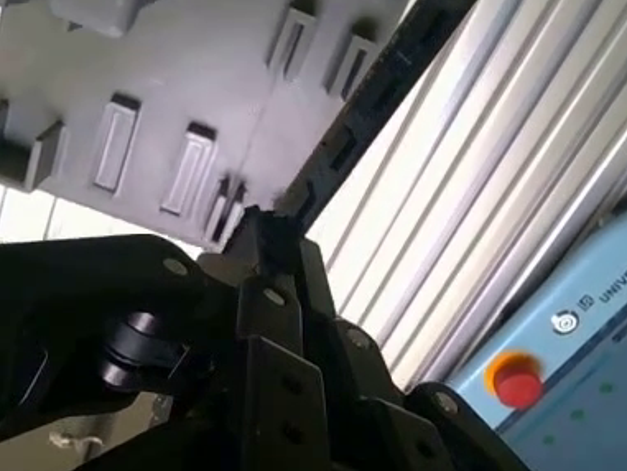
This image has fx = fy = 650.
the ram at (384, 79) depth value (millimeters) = 155
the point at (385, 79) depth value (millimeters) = 155
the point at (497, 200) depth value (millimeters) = 424
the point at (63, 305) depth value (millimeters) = 86
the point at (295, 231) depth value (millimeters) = 157
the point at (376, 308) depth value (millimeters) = 454
